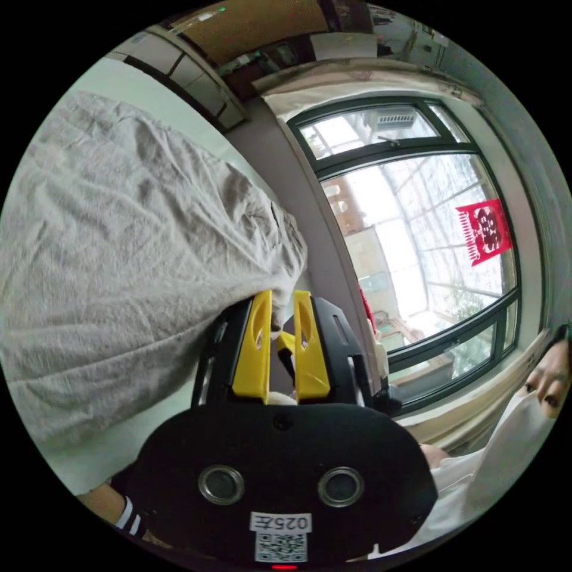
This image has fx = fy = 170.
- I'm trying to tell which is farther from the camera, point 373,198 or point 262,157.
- point 373,198
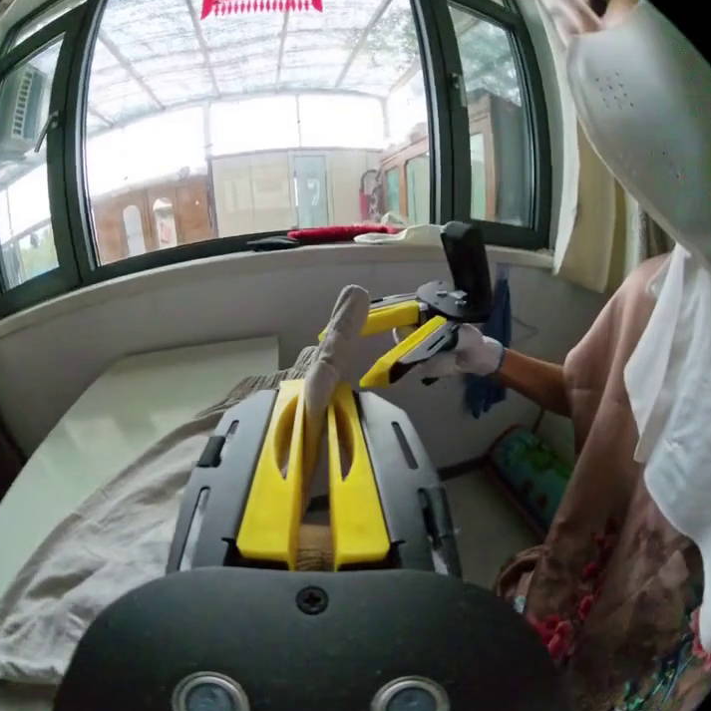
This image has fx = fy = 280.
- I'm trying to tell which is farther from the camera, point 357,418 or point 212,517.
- point 357,418
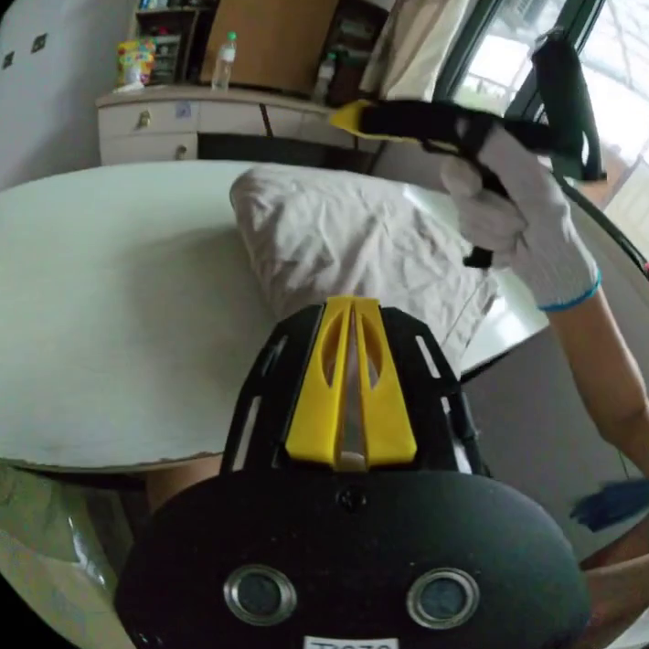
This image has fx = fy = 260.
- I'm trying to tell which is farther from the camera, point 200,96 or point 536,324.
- point 200,96
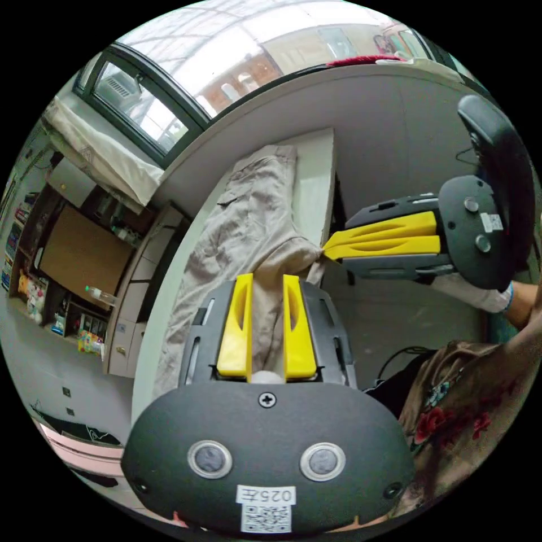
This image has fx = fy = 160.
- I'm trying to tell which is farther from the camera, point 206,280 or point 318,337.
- point 206,280
